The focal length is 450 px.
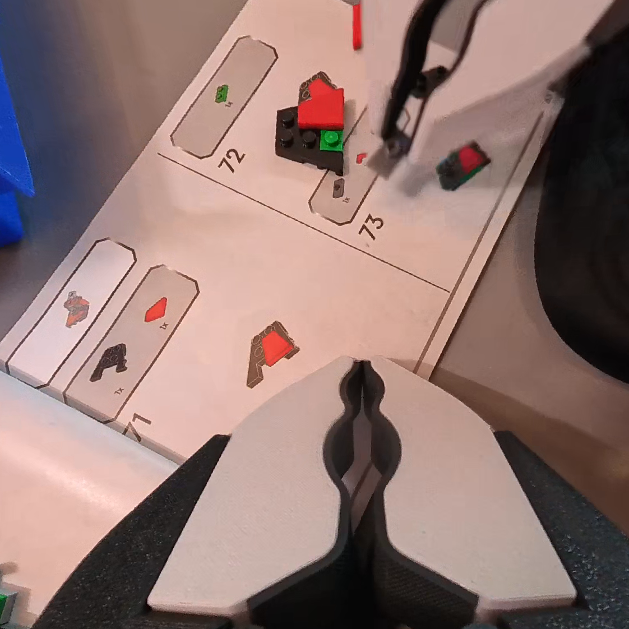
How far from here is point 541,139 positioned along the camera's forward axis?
0.174m

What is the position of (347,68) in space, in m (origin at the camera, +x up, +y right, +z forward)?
(0.090, 0.015, 0.191)

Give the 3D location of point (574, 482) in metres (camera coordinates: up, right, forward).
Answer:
(-0.054, 0.083, 0.127)

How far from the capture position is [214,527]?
73 mm

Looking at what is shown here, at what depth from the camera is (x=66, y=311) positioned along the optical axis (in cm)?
16.1

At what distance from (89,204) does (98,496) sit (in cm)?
10.0

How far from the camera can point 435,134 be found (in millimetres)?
139

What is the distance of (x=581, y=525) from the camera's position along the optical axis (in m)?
0.065

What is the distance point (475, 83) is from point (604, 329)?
0.263ft

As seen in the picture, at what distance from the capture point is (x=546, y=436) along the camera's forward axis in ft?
0.440

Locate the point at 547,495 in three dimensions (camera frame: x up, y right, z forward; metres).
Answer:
(-0.032, 0.042, 0.072)

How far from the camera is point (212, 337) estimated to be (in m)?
0.154

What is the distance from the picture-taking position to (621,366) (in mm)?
135

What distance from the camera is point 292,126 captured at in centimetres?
18.0
